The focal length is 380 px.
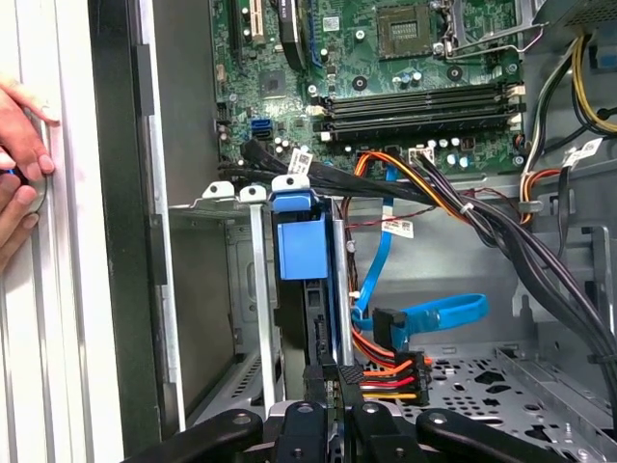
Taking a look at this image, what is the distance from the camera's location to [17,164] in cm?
33.3

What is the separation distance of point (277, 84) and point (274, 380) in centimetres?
23.7

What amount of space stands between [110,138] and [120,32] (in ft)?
0.15

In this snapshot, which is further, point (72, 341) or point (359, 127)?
point (72, 341)

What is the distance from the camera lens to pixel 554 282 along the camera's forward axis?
243 millimetres

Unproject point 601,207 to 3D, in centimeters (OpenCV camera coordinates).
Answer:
(17.0, -1.6, 21.8)

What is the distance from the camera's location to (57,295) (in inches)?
14.19

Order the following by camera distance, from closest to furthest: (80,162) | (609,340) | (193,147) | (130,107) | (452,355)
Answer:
1. (130,107)
2. (609,340)
3. (193,147)
4. (452,355)
5. (80,162)

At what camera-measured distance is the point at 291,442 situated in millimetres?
90

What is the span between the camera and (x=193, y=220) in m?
0.26

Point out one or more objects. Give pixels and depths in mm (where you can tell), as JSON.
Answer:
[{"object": "flat silver metal disk", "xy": [304, 246], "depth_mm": 176}, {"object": "grey metal drive cage", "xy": [258, 300]}]

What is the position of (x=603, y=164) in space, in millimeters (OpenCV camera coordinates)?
(162, -39, 206)

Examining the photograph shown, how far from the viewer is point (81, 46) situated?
354mm

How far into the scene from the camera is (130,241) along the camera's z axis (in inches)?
6.56

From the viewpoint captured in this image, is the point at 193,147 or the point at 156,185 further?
the point at 193,147

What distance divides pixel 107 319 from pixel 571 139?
429 millimetres

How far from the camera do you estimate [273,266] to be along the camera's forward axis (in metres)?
0.20

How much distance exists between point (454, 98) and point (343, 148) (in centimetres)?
9.3
